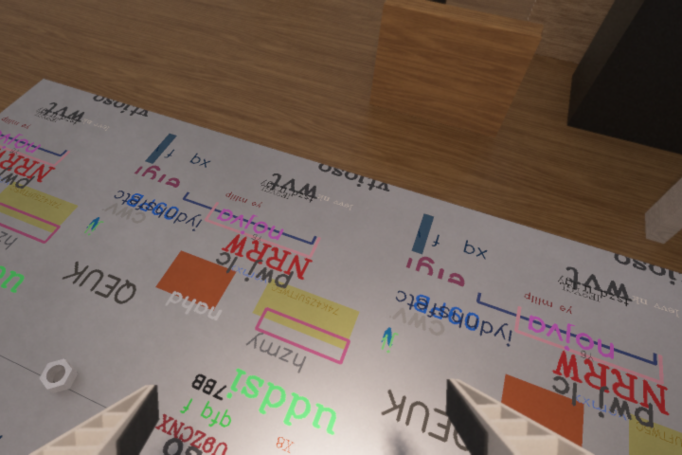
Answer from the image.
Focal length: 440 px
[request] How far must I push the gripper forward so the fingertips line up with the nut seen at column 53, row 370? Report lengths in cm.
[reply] 11.4 cm
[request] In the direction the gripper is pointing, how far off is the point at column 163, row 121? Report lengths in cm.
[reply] 27.2 cm
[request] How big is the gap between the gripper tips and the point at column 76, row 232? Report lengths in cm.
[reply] 25.5 cm
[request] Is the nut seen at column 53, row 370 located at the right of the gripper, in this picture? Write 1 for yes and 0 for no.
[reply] 0
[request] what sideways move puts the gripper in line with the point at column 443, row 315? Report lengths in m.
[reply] right: 0.095 m
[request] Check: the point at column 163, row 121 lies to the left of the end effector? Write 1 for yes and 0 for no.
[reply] 1
